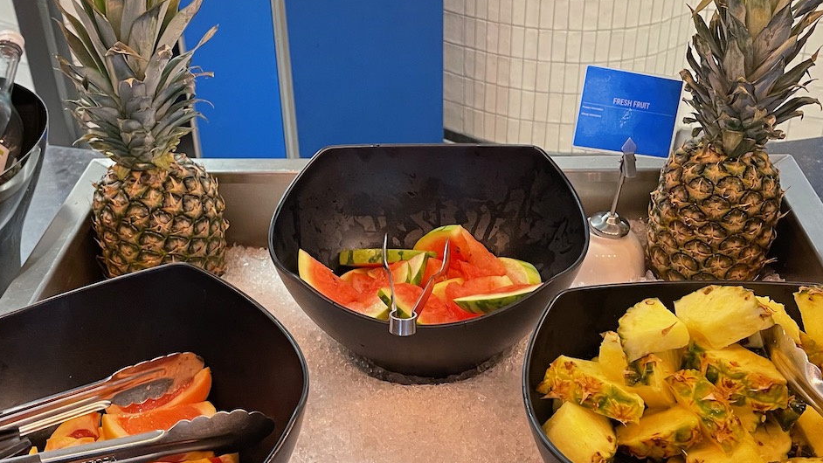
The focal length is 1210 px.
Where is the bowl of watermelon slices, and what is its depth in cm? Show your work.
Position in the image: (428, 249)
Edge pixels: (271, 254), (588, 241)
Size in the image = √((588 − 271)² + (254 − 241)²) = 317 px
True size ≈ 27.4 cm
Distance = focal length × true size / size in the image = 1210 × 27.4 / 317 = 104.6 cm
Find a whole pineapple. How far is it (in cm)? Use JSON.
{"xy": [140, 107], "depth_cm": 98.7}
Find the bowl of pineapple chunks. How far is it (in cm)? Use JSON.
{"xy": [728, 435], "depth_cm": 76.9}
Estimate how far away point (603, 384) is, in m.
0.796
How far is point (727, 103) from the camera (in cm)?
97.5
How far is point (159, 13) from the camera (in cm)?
95.9
